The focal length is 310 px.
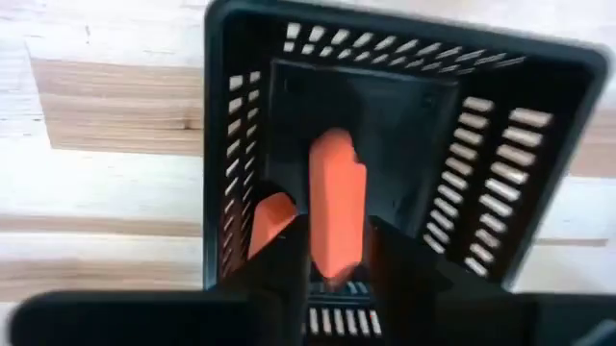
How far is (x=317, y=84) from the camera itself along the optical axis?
13.1cm

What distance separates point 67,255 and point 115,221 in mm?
33

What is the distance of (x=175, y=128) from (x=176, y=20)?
4.3 cm

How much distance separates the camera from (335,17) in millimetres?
77

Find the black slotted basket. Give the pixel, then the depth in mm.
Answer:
(500, 153), 114 mm

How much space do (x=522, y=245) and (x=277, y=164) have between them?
100mm

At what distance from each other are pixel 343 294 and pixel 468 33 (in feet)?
0.47

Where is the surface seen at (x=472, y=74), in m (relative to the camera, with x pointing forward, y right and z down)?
(0.122, 0.065, -0.039)

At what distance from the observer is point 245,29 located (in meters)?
0.08

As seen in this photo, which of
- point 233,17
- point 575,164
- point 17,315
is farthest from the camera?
point 575,164

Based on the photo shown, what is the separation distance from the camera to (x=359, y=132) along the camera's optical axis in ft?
0.46

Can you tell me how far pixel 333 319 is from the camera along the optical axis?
0.16 meters

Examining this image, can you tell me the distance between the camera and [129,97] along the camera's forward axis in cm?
13.0

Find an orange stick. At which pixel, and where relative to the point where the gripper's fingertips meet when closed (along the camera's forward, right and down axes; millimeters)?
[336, 208], offset (-2, -1, -7)

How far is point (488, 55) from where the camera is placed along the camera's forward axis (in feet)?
0.30

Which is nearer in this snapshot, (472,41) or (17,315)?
(17,315)

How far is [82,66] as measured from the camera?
0.406 feet

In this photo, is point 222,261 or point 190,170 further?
point 190,170

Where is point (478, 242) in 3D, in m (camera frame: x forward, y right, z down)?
(0.123, 0.068, 0.027)
